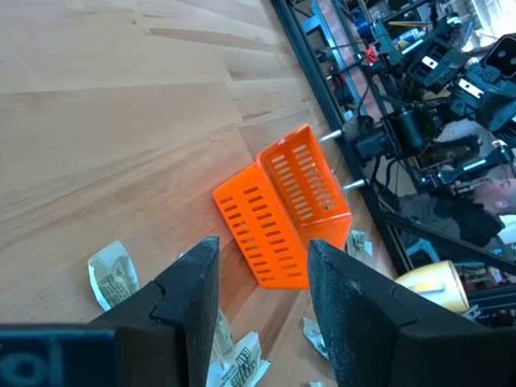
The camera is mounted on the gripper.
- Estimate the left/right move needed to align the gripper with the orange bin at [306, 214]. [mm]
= right 67
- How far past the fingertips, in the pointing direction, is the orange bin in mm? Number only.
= 261
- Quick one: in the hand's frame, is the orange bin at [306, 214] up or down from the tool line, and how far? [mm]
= down 95
